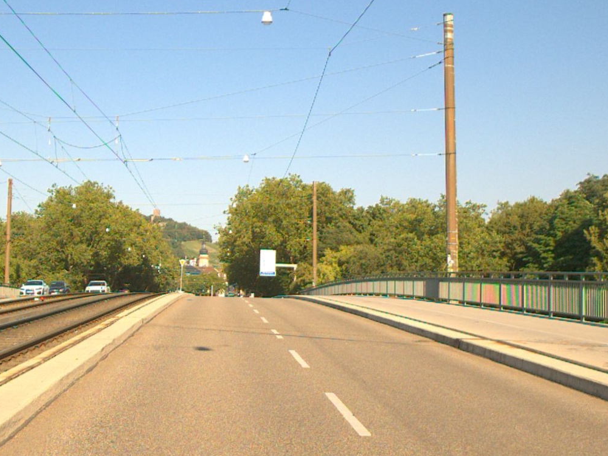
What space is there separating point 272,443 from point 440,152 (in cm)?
3368

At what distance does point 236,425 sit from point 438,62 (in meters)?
34.5

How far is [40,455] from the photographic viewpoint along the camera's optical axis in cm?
768

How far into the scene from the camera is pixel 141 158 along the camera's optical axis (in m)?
40.3

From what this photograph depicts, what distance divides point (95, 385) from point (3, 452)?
427 centimetres

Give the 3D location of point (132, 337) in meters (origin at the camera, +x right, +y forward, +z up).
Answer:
(-3.45, 19.56, -2.10)

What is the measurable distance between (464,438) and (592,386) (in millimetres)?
4368

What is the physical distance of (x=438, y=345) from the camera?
18958 mm

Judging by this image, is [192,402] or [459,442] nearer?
[459,442]

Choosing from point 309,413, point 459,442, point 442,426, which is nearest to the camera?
point 459,442

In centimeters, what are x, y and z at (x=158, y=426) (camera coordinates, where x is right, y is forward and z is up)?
(-137, 916, -179)

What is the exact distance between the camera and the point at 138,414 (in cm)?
970

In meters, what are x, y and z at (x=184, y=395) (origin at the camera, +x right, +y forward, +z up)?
(-1.37, 11.17, -1.84)

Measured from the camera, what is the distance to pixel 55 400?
34.6 feet

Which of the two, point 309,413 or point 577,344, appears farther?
point 577,344

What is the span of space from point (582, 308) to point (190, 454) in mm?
19531

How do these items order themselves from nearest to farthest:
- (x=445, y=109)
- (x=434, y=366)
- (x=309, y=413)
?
(x=309, y=413), (x=434, y=366), (x=445, y=109)

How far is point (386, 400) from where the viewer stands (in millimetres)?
11198

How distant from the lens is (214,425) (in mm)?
9241

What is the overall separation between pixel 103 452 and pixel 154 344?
10.4 m

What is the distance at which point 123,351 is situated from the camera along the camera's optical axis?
16479 mm

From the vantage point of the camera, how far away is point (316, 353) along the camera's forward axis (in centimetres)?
1691
